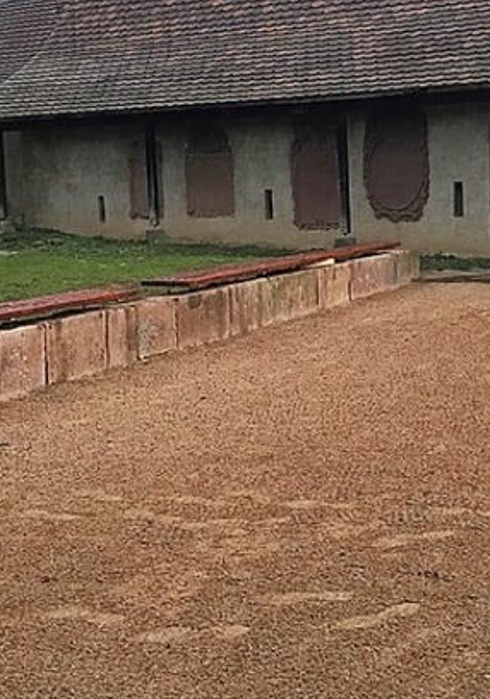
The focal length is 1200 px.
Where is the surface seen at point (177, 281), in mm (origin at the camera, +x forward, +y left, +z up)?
(9941, 553, 561)

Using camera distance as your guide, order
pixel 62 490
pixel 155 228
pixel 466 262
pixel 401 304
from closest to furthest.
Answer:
pixel 62 490 → pixel 401 304 → pixel 466 262 → pixel 155 228

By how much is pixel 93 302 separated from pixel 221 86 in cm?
1005

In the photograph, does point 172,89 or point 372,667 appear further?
point 172,89

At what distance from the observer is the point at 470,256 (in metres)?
16.7

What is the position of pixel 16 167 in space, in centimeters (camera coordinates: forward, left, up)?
(2176, 410, 329)

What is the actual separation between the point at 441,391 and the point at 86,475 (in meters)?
2.54

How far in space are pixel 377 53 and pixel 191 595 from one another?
13904 mm

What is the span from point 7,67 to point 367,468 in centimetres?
2010

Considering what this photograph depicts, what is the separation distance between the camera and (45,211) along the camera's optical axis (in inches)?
836

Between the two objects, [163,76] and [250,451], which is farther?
[163,76]

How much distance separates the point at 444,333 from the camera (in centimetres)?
965

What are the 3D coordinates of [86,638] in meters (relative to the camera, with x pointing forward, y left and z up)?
(3.67, 0.47, -0.86)

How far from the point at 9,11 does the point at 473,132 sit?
13.4 m

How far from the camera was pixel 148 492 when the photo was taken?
5.27 meters

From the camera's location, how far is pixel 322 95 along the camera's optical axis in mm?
16637

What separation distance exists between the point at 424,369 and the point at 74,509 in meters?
3.55

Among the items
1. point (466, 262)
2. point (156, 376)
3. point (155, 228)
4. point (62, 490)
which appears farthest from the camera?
point (155, 228)

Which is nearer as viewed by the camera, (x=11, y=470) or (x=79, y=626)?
(x=79, y=626)

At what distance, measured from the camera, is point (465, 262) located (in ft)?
53.7

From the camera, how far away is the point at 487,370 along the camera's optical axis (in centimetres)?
789

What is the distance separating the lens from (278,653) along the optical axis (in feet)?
11.4

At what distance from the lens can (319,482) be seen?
533cm
